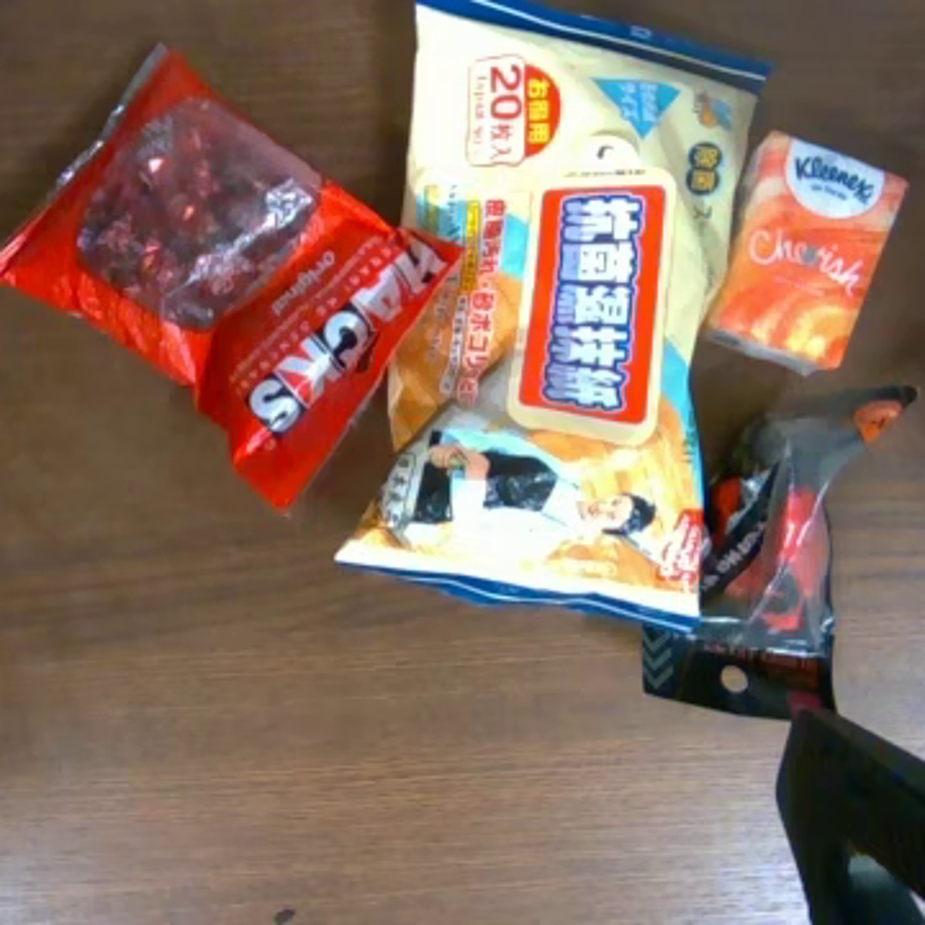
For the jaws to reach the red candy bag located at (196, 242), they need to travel 6 cm left, 1 cm up and 23 cm forward.
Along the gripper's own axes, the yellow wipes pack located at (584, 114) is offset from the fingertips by 7 cm right, 5 cm up and 25 cm forward.
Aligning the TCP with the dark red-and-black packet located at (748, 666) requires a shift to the right.
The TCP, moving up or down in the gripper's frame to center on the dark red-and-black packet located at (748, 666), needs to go 14 cm down.
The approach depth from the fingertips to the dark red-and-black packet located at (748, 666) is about 18 cm.
